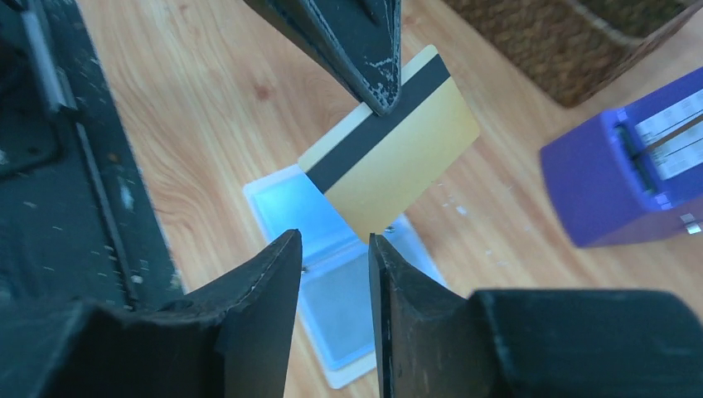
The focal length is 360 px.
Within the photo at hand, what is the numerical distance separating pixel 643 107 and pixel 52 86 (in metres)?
0.453

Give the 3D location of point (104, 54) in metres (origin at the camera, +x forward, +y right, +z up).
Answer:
(0.316, -0.218, 0.128)

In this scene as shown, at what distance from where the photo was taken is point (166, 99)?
0.303m

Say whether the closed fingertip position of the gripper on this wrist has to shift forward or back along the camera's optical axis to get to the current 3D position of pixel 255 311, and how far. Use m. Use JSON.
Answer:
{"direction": "back", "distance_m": 0.066}

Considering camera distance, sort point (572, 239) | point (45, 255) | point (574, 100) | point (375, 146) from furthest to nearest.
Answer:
point (574, 100), point (572, 239), point (45, 255), point (375, 146)

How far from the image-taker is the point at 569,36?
0.298 metres

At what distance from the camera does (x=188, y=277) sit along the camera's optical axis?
0.809ft

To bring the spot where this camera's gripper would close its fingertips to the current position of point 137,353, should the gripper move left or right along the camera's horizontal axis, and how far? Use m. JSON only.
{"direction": "left", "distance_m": 0.020}

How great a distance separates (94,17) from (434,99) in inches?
13.72

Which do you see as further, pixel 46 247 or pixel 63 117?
pixel 63 117

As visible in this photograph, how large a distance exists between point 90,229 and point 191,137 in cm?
9.9

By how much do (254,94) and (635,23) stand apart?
361 millimetres

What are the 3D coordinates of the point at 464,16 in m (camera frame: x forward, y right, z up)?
(0.372, 0.123, 0.190)

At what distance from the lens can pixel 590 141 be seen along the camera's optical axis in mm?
263

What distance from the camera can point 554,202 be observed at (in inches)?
11.54

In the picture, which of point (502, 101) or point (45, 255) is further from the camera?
point (502, 101)

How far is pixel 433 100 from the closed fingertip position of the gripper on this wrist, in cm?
8.0

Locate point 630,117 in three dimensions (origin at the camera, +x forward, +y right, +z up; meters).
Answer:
(0.250, 0.201, 0.057)

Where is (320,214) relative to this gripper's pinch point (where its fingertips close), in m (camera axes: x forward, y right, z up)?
(0.119, -0.015, 0.005)

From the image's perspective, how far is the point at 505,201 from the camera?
0.965ft

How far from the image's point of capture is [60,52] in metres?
0.318

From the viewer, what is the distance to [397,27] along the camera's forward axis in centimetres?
14.5

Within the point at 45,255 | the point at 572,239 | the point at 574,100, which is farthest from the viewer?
the point at 574,100

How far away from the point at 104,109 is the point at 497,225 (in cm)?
34.0

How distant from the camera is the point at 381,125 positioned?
15.7 cm

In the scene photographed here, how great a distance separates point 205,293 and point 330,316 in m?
0.168

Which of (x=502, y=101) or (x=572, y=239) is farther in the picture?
(x=502, y=101)
